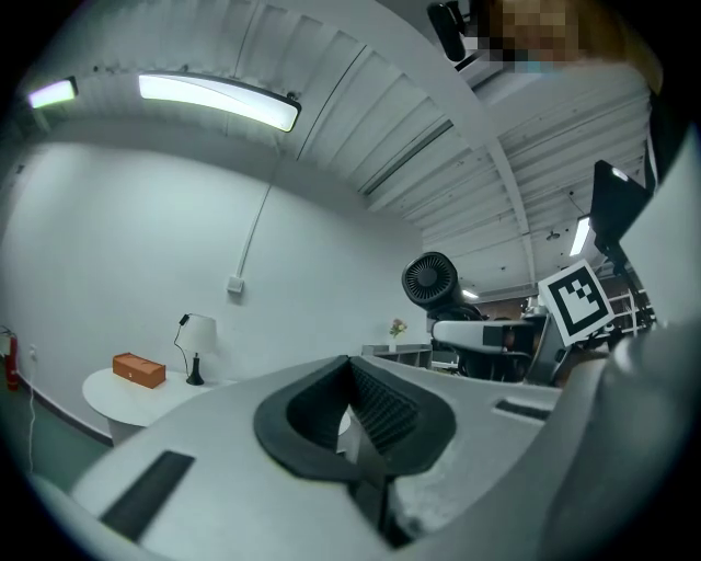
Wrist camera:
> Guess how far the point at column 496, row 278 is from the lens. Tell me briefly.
Approximately 3.87 m.
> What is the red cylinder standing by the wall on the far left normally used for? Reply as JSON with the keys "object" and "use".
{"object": "fire extinguisher", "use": "putting out small fires"}
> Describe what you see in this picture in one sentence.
A wide fisheye view past my dark-tipped gripper shows a pale-walled room with a round table on the left, a black device with a round vented end in the middle, and a black-and-white square marker on the right.
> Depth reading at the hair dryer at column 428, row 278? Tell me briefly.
Approximately 0.20 m.
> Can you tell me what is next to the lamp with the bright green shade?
The lamp's shade is actually white, and an orange-brown box sits beside it.
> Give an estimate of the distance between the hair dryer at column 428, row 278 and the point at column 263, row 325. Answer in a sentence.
I'd say 1.06 m.
